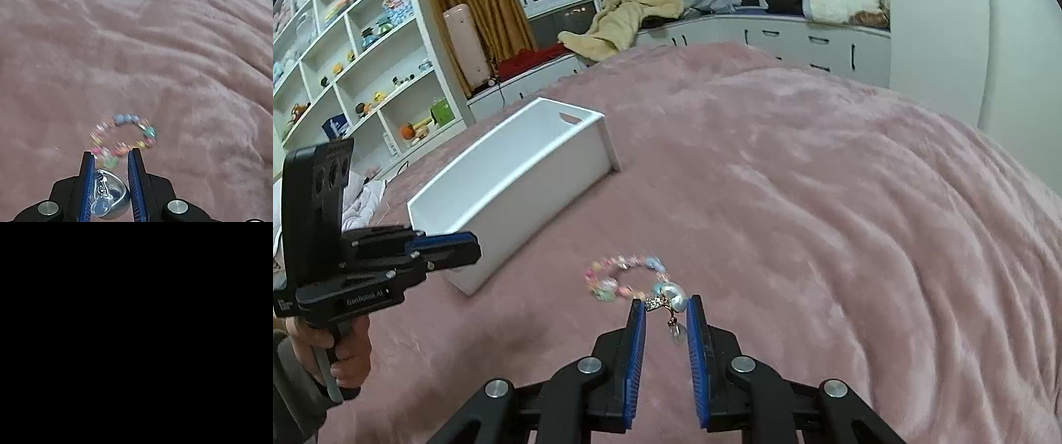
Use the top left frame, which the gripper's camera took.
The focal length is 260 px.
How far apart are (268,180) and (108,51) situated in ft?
0.900

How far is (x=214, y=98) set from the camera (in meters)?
0.335

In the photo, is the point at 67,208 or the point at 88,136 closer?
the point at 67,208

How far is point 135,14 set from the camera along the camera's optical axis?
0.451 metres

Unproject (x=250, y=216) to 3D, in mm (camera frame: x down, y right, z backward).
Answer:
(108, 117, -232)

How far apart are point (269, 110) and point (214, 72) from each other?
0.100 metres

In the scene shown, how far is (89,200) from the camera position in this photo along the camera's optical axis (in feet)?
0.297

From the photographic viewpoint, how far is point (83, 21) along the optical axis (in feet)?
1.343

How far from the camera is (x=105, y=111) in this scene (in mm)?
293

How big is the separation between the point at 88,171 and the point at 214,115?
9.65 inches

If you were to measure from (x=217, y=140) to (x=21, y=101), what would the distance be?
0.229m

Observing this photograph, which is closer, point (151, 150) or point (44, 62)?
point (151, 150)

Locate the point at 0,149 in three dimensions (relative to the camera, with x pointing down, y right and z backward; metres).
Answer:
(0.040, -0.134, -0.232)

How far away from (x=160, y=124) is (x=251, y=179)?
0.123m

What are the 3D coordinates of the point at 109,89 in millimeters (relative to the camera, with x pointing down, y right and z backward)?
(-27, -32, -316)

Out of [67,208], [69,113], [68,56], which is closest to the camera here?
[67,208]

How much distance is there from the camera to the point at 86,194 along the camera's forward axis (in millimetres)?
88

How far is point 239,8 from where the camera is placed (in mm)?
528

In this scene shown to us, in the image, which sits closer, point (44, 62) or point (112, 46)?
point (44, 62)

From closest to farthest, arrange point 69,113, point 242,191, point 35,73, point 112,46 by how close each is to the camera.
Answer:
1. point 242,191
2. point 69,113
3. point 35,73
4. point 112,46

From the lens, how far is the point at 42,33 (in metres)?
0.361

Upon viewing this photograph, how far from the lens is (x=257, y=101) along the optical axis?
1.162 ft

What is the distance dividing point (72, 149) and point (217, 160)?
6.15 inches
